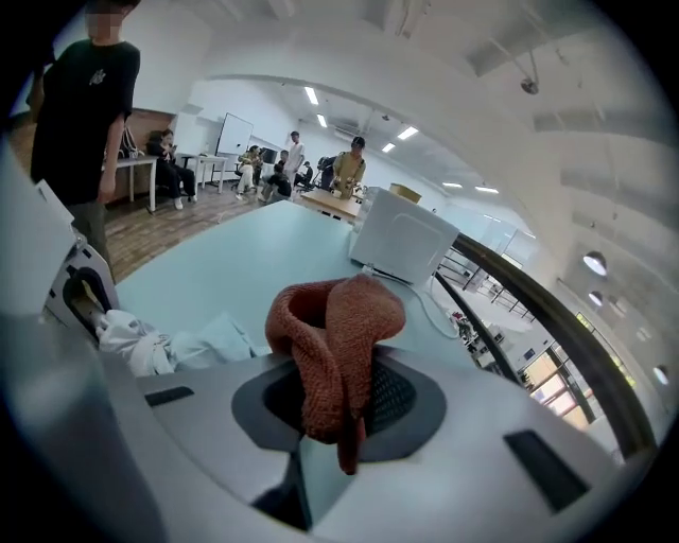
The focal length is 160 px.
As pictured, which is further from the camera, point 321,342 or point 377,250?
point 377,250

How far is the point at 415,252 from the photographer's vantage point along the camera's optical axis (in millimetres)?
482

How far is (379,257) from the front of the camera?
0.500 m

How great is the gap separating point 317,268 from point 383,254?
0.210m

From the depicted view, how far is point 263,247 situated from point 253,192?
436.1 cm

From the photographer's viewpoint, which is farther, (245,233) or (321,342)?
(245,233)

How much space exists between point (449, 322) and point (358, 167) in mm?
2377

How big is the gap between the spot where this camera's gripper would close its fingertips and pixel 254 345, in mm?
163

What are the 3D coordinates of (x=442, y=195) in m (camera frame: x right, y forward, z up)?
(3.861, 5.391, 2.780)

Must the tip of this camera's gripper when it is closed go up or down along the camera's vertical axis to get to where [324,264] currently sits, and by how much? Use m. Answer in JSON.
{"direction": "up", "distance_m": 0.060}

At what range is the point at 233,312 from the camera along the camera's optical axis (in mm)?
228

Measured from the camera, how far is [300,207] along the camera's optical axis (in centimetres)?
87.1

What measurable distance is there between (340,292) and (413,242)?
435mm

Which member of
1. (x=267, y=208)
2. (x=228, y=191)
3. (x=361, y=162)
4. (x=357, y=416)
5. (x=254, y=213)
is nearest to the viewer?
(x=357, y=416)

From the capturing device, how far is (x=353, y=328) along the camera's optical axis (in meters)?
0.089

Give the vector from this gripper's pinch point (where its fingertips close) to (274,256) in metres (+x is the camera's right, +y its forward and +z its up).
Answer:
(-0.172, 0.291, 0.082)

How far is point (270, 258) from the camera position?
15.12 inches

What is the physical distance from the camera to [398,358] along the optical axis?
0.263ft

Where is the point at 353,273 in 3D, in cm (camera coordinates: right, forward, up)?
(3.1, 48.2, -1.8)

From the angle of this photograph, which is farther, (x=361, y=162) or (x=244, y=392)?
(x=361, y=162)

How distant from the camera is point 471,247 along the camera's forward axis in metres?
0.551

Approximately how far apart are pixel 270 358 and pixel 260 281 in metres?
0.267

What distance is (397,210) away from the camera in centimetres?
42.7

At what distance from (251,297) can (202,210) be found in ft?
9.514

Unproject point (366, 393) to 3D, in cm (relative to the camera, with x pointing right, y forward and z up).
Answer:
(1.3, 7.7, -7.2)

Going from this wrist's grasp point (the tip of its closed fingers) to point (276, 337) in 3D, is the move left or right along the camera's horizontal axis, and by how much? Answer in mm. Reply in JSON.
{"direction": "left", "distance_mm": 33}

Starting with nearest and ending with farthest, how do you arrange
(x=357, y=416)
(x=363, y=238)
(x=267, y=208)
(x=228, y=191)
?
(x=357, y=416) → (x=363, y=238) → (x=267, y=208) → (x=228, y=191)
